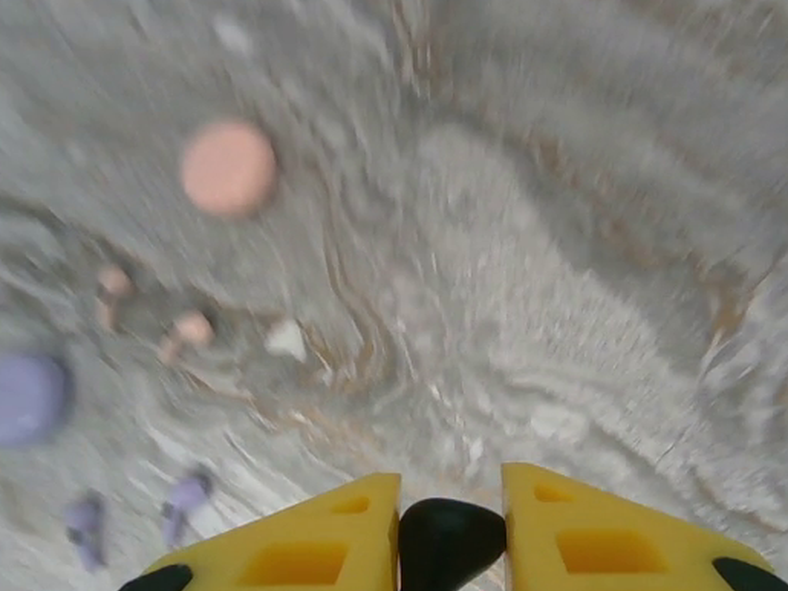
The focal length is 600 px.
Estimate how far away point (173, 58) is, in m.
0.345
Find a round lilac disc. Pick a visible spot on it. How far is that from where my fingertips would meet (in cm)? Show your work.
Where the fingertips would meet: at (451, 498), depth ~ 9.3 cm
Round lilac disc: at (22, 389), depth ~ 29.8 cm
Forward = object depth - fingertip depth = 29.8 - 9.3 = 20.5 cm
Right of the fingertips ~ -21.4 cm
Down from the fingertips ~ 2.4 cm
Straight-line distance = sqrt(forward**2 + right**2 + down**2) = sqrt(20.5**2 + (-21.4)**2 + 2.4**2) = 29.7 cm
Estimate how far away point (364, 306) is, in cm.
28.5
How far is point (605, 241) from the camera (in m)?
0.267
